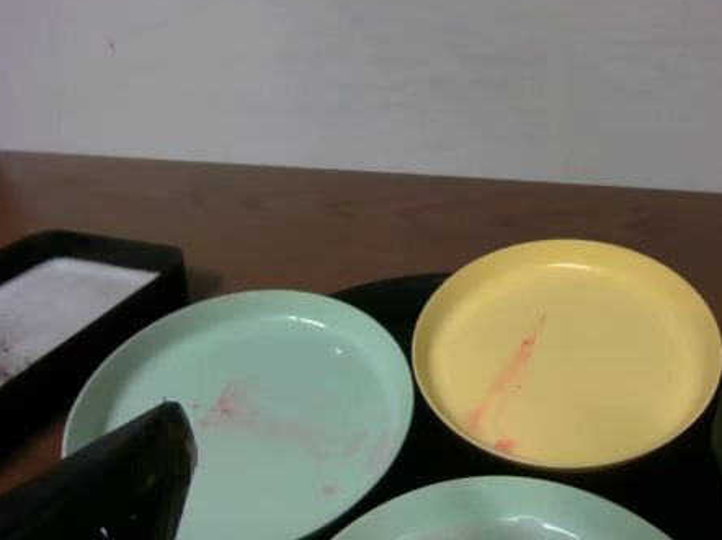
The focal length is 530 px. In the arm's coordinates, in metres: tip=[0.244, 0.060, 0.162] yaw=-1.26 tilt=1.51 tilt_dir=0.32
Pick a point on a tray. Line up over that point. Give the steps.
Tray: pixel (35, 395)
Going straight down, the gripper lands: below the image
Gap right in the image: about -0.261 m
Gap up in the image: about 0.174 m
Image right, in the arm's axes = (cos(yaw), sin(yaw)) = (cos(-1.26), sin(-1.26)) = (0.306, -0.952)
Image up, in the arm's axes = (-sin(yaw), cos(yaw)) = (0.952, 0.306)
Move = gap right * image right + gap up * image up = -0.261 * (0.306, -0.952) + 0.174 * (0.952, 0.306) = (0.086, 0.302) m
New position = tip + move = (0.244, 0.060) + (0.086, 0.302) = (0.330, 0.362) m
Distance to move = sqrt(0.086^2 + 0.302^2) = 0.314 m
Already lined up (within 0.02 m)? 0.314 >= 0.02, so no
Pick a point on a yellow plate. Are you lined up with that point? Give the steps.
Yellow plate: pixel (567, 343)
Going straight down, the gripper lands: below the image
Gap right in the image: about 0.071 m
Gap up in the image: about 0.203 m
Image right, in the arm's axes = (cos(yaw), sin(yaw)) = (cos(-1.26), sin(-1.26)) = (0.306, -0.952)
Image up, in the arm's axes = (-sin(yaw), cos(yaw)) = (0.952, 0.306)
Move = gap right * image right + gap up * image up = 0.071 * (0.306, -0.952) + 0.203 * (0.952, 0.306) = (0.215, -0.005) m
New position = tip + move = (0.244, 0.060) + (0.215, -0.005) = (0.459, 0.055) m
Distance to move = sqrt(0.215^2 + (-0.005)^2) = 0.215 m
Lined up (within 0.02 m)? 0.215 >= 0.02, so no
